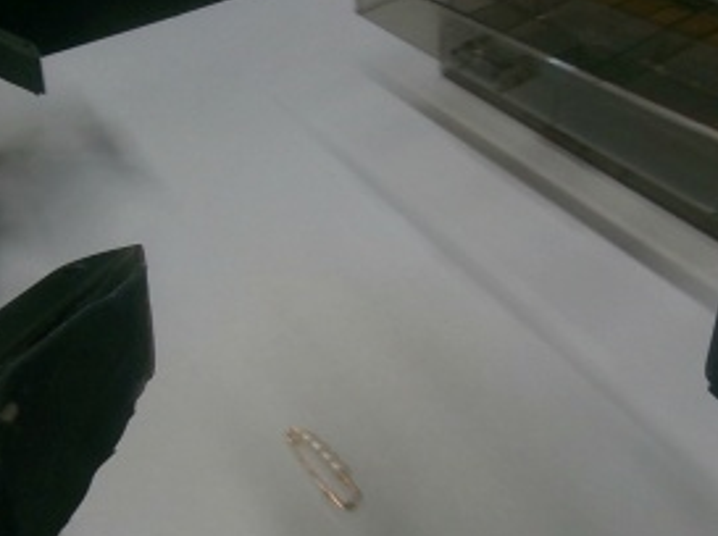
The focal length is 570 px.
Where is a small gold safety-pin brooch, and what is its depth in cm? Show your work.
Location: (330, 474)
Opposite edges: (295, 429), (354, 506)
Apparent size = sqrt((354 - 295)^2 + (506 - 429)^2) = 97 px
Real size: about 3.7 cm
Depth = focal length * real size / apparent size = 570 * 3.7 / 97 = 21.7 cm
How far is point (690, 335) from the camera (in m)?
0.242
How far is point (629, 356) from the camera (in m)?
0.237
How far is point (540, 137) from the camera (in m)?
0.346
